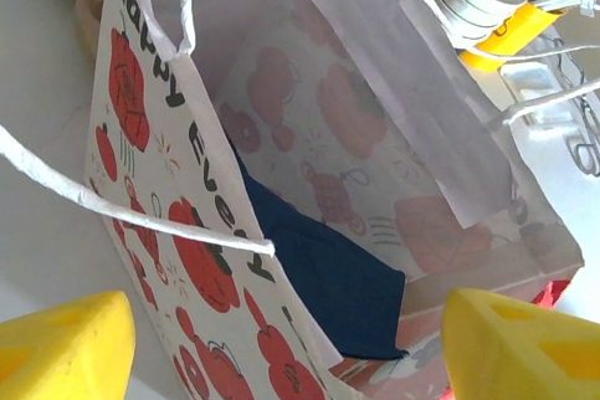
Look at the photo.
how far from the bag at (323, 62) are the gripper tips right now
Give it in centimeters.
=> About 21.6 cm
